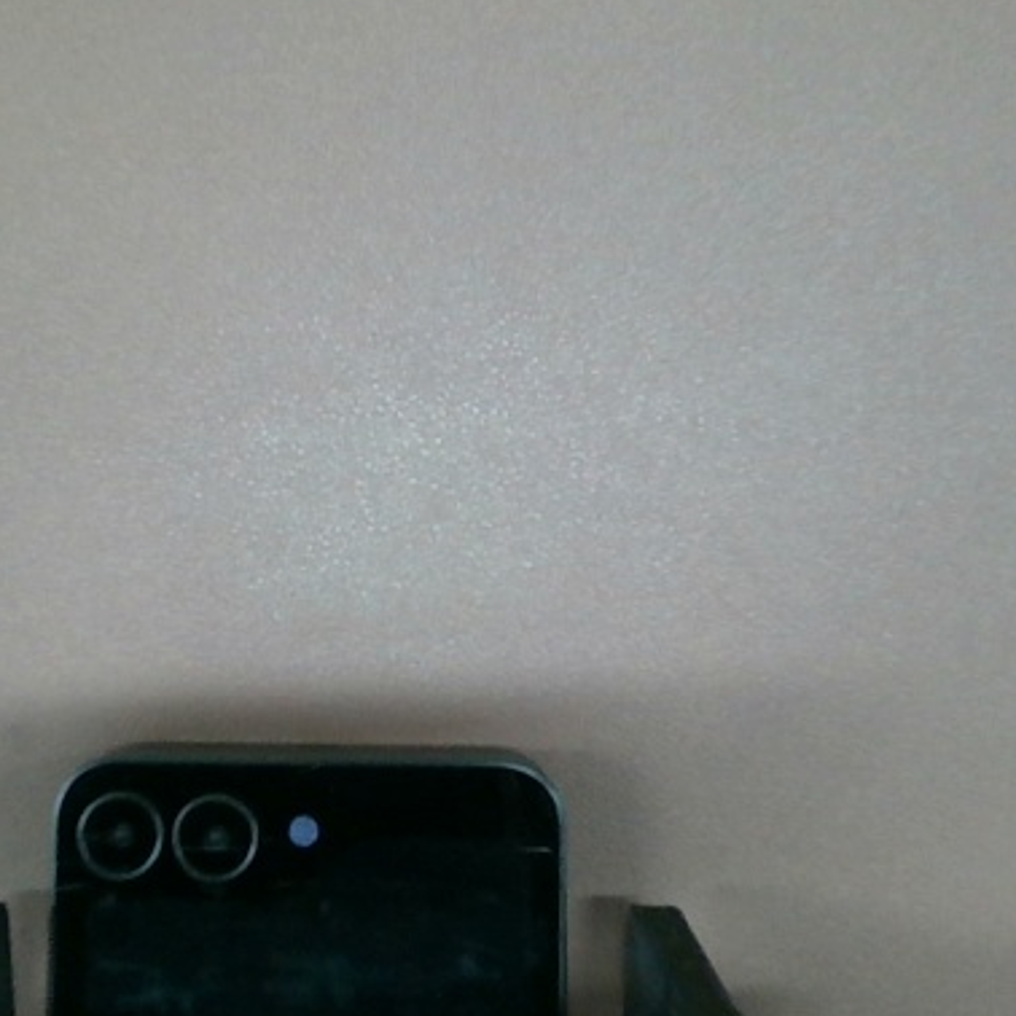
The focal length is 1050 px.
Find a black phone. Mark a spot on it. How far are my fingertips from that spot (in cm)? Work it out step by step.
Where the fingertips would meet: pixel (319, 929), depth ≈ 16.4 cm
Black phone: pixel (307, 952), depth ≈ 14.2 cm
Forward = object depth − fingertip depth = 14.2 − 16.4 = -2.2 cm
Right of the fingertips ≈ 0.0 cm
Down from the fingertips ≈ -0.5 cm
Total distance = √(forward² + right² + down²) = √((-2.2)² + 0.0² + (-0.5)²) = 2.3 cm
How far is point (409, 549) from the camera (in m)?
0.16
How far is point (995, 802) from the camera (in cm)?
15.7
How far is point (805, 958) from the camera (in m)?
0.16
